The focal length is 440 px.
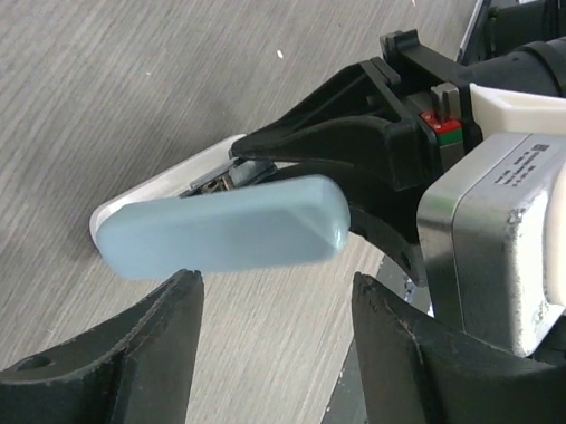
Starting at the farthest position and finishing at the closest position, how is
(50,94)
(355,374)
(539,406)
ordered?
1. (355,374)
2. (50,94)
3. (539,406)

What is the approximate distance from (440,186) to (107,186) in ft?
0.53

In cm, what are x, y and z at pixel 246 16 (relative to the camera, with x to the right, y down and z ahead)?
(-2.2, -11.5, 26.1)

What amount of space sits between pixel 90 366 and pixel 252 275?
20.8 centimetres

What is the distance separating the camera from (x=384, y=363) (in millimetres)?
102

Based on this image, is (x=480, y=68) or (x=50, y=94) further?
(x=50, y=94)

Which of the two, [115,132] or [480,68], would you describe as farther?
[115,132]

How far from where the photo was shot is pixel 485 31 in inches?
19.16

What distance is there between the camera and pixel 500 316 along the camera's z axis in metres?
0.10

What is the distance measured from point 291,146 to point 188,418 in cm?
16.7

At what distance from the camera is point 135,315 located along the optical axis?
102 millimetres

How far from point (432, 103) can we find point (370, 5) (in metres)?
0.24

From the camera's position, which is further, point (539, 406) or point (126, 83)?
point (126, 83)

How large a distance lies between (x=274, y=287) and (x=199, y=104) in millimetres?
126

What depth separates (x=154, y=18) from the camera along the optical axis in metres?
0.22

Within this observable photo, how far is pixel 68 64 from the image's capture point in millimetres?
192

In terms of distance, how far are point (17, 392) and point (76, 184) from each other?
0.17m

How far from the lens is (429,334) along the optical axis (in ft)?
0.30

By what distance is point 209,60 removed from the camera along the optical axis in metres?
0.24

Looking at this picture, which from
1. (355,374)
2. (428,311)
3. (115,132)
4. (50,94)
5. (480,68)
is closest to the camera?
(480,68)

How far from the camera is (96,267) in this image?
0.674 ft

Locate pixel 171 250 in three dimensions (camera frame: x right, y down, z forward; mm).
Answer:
(-44, 15, 175)

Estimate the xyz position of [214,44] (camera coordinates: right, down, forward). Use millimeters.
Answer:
(-38, -93, 246)
